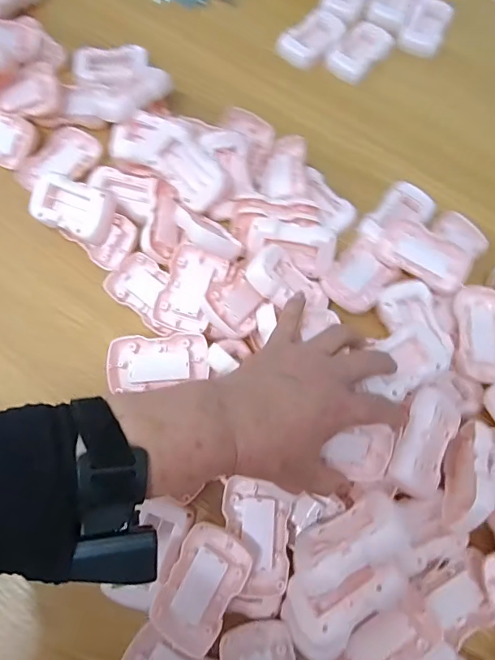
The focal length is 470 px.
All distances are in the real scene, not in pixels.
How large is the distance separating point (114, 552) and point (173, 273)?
0.26 meters

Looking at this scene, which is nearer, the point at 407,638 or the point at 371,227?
the point at 407,638

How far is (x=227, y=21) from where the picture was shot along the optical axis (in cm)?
61.8

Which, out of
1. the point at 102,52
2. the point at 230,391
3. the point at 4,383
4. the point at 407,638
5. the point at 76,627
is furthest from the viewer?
the point at 102,52

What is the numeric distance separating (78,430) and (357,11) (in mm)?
643

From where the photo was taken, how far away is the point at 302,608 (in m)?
0.34

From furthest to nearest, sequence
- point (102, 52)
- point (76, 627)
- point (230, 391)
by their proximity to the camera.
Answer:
point (102, 52) → point (76, 627) → point (230, 391)

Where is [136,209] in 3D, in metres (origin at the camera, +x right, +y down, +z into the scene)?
(-0.116, -0.127, 0.493)

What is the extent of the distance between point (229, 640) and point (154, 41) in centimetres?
65.5

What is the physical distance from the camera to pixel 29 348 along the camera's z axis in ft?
1.50

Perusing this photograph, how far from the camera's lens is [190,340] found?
0.43 meters

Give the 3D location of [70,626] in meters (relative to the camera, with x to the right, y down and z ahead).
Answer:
(-0.148, 0.248, 0.391)

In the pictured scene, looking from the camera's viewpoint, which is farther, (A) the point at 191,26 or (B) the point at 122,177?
(A) the point at 191,26

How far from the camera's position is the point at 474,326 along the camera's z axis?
0.45m

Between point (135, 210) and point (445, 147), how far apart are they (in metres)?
0.41

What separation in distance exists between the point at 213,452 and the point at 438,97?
1.866ft

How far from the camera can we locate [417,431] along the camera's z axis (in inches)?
15.17

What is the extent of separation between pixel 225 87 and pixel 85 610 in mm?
589

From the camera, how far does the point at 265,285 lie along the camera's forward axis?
426 millimetres

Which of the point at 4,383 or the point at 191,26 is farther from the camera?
the point at 191,26

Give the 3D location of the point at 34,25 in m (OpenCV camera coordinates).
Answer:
(-0.265, -0.379, 0.583)

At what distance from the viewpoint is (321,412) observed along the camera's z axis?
0.32 m

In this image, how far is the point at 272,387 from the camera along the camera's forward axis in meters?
0.31
